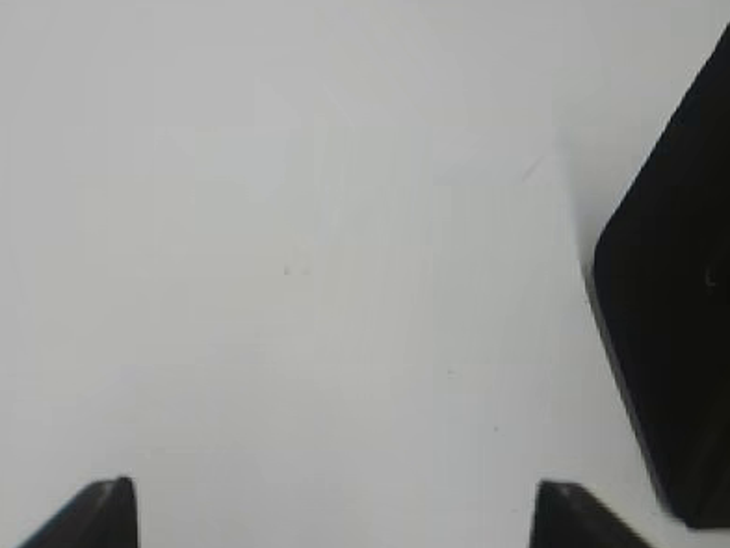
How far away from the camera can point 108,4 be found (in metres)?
0.605

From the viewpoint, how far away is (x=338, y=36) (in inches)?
23.38

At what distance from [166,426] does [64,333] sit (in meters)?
0.072

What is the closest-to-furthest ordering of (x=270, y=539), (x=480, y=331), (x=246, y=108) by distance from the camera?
(x=270, y=539)
(x=480, y=331)
(x=246, y=108)

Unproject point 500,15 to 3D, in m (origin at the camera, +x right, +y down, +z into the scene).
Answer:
(0.089, -0.170, 0.619)

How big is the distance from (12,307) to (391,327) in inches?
6.98

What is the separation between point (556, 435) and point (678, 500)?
0.054 meters

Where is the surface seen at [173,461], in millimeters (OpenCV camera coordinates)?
(-78, 77, 369)

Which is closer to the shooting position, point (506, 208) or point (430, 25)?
point (506, 208)

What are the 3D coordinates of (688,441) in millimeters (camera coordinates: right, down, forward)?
(123, 64, 356)

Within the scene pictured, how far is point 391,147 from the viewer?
20.39 inches

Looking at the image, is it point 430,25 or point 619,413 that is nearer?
point 619,413

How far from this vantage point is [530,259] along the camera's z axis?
462 mm

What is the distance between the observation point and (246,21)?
0.600m

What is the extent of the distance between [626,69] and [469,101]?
0.347 feet

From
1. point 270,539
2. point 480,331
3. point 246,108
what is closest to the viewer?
point 270,539

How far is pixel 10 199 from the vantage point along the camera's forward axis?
0.470m

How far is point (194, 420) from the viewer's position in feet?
1.259

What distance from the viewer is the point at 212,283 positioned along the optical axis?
43.8cm

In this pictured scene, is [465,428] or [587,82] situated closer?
[465,428]

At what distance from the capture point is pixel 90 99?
0.534 metres

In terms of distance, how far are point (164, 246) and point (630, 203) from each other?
0.731ft

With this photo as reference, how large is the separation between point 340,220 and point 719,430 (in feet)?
0.694
